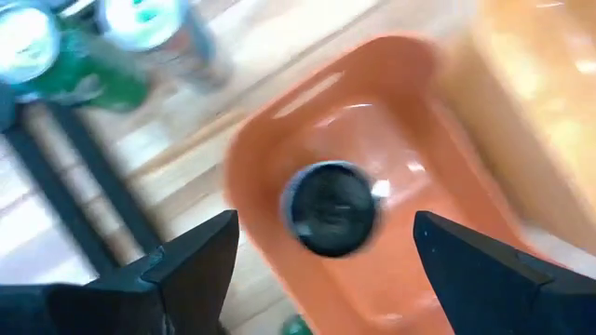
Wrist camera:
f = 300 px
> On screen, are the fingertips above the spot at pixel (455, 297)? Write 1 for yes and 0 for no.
1
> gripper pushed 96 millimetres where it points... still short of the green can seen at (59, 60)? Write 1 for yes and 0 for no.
1
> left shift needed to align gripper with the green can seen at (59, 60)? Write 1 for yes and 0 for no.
1
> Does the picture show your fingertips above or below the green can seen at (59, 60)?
below
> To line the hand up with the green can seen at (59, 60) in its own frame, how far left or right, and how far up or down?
177 millimetres left; 57 millimetres up
